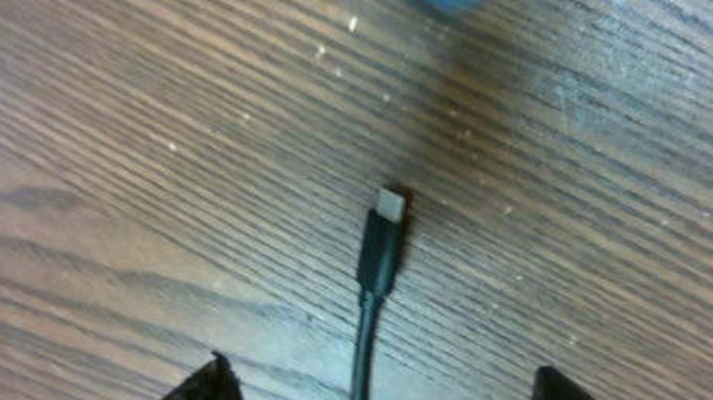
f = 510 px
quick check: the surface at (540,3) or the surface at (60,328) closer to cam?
surface at (540,3)
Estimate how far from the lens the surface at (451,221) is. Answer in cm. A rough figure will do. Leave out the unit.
13
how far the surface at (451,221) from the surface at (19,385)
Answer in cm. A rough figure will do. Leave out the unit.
16
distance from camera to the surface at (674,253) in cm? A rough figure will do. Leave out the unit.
12
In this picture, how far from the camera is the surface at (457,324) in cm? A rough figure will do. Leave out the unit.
14
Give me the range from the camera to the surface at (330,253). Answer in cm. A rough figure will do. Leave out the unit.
14
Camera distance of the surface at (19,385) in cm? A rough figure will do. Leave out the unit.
19
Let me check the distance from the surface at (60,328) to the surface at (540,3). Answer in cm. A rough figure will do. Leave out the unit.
18
